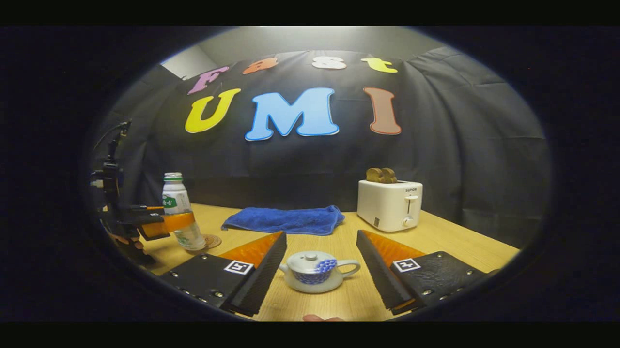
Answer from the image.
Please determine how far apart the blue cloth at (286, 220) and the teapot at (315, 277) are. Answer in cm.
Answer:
29.4
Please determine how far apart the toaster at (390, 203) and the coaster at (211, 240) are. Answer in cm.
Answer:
48.1
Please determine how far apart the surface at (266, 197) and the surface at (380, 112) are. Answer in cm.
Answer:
65.9
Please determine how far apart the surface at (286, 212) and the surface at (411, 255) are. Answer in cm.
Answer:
42.3
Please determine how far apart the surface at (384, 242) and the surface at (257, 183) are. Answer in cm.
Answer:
54.5
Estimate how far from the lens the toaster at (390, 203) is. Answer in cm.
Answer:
34.5
